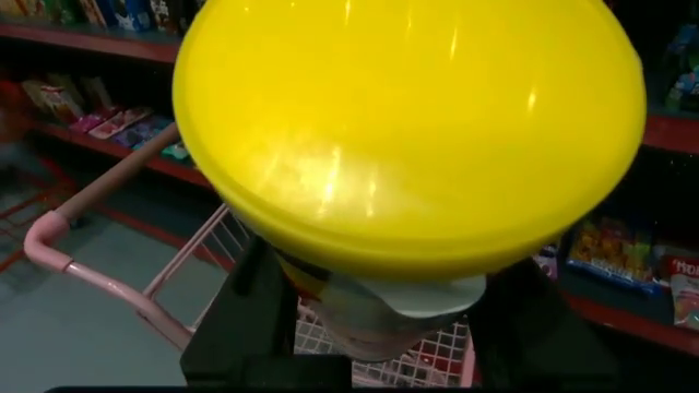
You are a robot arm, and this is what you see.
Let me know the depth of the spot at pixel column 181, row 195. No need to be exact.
1.7 metres
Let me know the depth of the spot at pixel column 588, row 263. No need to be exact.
0.7 metres
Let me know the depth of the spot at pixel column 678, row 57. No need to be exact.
0.5 metres
